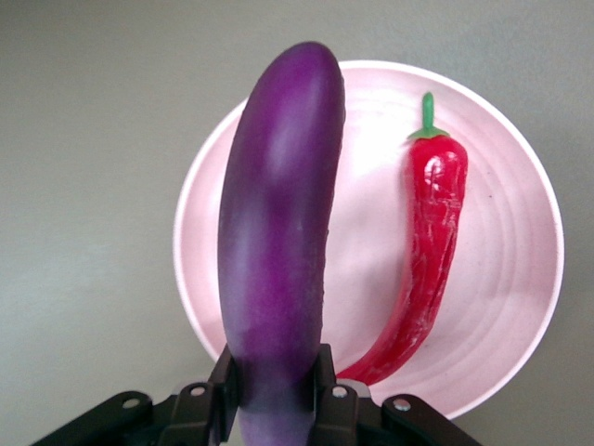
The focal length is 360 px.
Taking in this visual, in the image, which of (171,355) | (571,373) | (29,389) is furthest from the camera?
(29,389)

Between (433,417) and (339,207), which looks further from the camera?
(339,207)

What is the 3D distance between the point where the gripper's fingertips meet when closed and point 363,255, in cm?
7.9

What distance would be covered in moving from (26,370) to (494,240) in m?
0.34

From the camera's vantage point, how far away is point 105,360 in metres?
0.26

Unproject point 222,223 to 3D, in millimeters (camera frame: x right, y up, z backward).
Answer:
(-24, 1, -112)

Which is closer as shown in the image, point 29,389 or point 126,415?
point 126,415

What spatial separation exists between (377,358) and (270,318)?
0.370 feet

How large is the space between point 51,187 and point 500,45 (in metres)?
0.29

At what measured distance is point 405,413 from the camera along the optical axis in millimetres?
104

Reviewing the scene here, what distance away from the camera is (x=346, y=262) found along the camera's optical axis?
211 mm

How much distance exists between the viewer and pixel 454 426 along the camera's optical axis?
3.90 inches

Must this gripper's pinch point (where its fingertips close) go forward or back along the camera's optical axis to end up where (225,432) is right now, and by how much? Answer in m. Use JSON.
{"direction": "back", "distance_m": 0.037}

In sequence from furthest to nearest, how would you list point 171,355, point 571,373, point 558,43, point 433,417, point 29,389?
1. point 29,389
2. point 171,355
3. point 571,373
4. point 558,43
5. point 433,417

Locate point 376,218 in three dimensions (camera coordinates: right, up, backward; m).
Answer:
(0.043, 0.005, -0.204)

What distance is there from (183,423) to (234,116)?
0.469 ft

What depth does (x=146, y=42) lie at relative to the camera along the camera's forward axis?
0.21 m

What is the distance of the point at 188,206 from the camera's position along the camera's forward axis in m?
0.20

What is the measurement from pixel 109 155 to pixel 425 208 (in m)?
0.20

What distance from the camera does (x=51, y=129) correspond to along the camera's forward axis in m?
0.24

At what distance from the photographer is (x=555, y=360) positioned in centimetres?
20.1

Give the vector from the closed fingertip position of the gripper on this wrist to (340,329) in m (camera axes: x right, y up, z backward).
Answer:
(0.035, 0.000, -0.053)

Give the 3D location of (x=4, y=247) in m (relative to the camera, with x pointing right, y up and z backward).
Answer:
(-0.214, -0.015, -0.259)

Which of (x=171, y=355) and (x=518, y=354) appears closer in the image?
(x=518, y=354)

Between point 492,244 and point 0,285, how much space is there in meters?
0.34

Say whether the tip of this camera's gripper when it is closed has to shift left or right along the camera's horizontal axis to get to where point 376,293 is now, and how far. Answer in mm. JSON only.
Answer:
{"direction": "right", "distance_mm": 55}

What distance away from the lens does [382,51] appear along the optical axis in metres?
0.19
